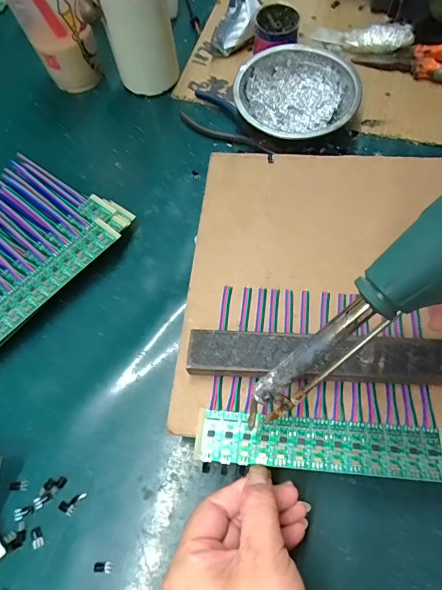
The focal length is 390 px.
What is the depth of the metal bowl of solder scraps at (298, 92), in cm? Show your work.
Endpoints: (233, 92), (362, 92)
Real span ≈ 13.9 cm
Span in pixels = 362 - 233 = 129 px
Depth = focal length · real span / span in pixels = 390 · 13.9 / 129 = 42.0 cm
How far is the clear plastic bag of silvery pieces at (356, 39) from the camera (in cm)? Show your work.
Endpoints: (311, 39), (414, 32)
Real span ≈ 12.4 cm
Span in pixels = √((414 - 311)² + (39 - 32)²) = 103 px
Depth = focal length · real span / span in pixels = 390 · 12.4 / 103 = 47.0 cm
